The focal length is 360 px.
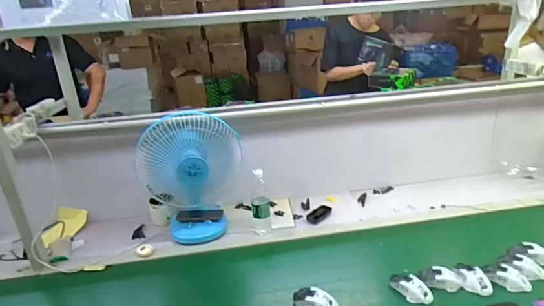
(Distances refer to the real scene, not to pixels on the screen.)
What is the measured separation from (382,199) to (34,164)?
123.3 centimetres

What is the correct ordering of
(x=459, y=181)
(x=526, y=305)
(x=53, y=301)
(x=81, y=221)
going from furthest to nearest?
1. (x=459, y=181)
2. (x=81, y=221)
3. (x=53, y=301)
4. (x=526, y=305)

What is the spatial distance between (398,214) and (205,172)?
71.1 cm

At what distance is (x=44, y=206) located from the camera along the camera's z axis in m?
1.191

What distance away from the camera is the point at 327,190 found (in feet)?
5.679

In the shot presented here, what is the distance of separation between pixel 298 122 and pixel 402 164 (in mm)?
517

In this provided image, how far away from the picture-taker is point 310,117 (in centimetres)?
162.0

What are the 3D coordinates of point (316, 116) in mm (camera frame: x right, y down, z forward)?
(201, -163, 1615)

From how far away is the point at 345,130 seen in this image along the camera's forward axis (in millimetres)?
1662

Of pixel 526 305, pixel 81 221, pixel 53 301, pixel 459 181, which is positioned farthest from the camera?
pixel 459 181

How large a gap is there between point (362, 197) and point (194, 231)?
668mm

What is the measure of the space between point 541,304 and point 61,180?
147.5cm

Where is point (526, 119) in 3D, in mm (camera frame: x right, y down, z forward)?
(1086, -145, 1540)

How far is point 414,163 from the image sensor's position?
5.452 feet

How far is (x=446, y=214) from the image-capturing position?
4.271 ft

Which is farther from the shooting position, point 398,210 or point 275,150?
point 275,150

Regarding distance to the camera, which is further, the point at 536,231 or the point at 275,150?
the point at 275,150

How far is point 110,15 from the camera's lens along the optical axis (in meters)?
1.025

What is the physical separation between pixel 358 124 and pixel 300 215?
54.9 centimetres

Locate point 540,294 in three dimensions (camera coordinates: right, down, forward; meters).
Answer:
(0.681, 0.358, 0.917)

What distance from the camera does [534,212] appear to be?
1284 mm

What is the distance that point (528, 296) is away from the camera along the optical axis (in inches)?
36.02

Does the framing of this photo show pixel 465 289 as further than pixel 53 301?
No
